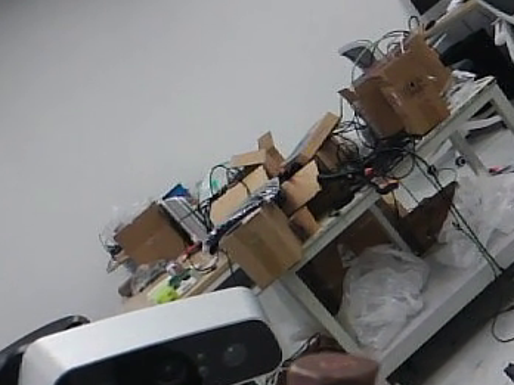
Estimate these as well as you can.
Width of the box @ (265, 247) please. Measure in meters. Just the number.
0.20

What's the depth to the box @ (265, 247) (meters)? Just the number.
2.27

